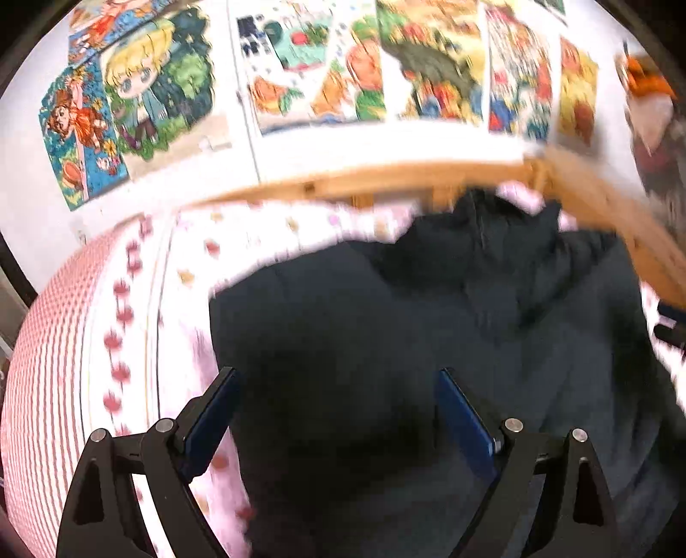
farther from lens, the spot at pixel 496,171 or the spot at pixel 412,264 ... spot at pixel 496,171
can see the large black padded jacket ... yes
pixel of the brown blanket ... not in this picture
